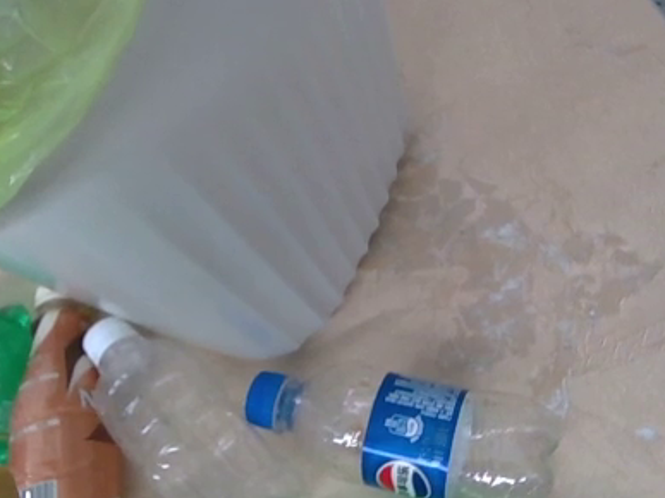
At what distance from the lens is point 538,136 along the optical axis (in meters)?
0.41

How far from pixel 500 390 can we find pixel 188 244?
20.6 centimetres

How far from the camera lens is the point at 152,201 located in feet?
0.68

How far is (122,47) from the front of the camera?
0.15 meters

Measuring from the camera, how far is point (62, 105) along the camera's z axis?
145 millimetres

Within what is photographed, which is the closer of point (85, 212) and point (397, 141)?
point (85, 212)

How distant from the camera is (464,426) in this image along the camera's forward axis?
311 millimetres

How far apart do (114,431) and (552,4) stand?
0.38 metres

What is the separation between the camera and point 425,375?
0.38 m

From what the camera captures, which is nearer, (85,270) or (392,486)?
(85,270)

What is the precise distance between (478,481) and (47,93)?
249 mm

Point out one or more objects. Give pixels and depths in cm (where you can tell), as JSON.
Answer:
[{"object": "blue-labelled bottle", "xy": [408, 433], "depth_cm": 31.5}, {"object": "clear white-capped bottle", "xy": [176, 433]}]

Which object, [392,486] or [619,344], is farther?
[619,344]

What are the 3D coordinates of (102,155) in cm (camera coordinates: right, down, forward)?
(-5.9, -2.4, 17.6)

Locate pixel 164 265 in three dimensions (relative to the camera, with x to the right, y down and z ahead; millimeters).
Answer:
(-59, 6, 240)

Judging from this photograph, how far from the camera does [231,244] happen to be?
0.843 feet

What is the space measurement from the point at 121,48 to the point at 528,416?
0.25m

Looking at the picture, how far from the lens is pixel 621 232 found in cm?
37.7
